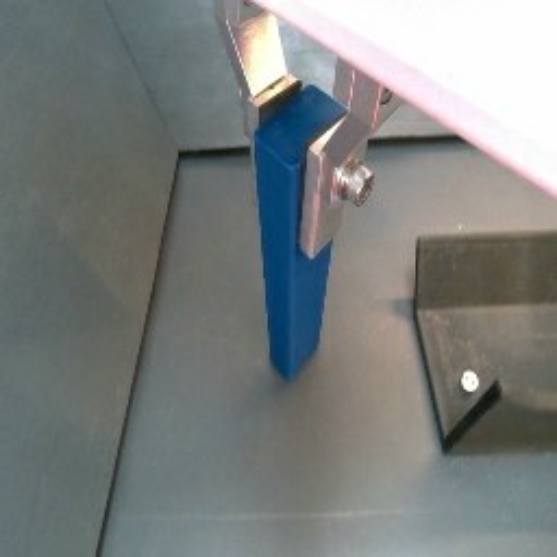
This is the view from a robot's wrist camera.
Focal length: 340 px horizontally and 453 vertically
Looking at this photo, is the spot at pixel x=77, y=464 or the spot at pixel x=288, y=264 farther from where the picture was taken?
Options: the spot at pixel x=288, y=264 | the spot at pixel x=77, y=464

the spot at pixel x=77, y=464

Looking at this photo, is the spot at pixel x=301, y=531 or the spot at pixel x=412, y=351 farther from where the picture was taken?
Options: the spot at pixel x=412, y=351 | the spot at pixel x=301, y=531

the spot at pixel x=412, y=351

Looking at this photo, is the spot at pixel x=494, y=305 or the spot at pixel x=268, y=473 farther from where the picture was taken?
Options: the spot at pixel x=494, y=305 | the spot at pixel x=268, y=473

the spot at pixel x=494, y=305

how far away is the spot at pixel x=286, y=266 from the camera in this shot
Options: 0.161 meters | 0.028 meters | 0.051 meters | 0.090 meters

0.161 meters

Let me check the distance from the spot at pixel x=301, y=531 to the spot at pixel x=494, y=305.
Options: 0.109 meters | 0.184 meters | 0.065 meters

0.184 meters

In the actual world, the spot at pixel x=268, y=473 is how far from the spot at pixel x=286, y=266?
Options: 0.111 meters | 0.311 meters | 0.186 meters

0.111 meters

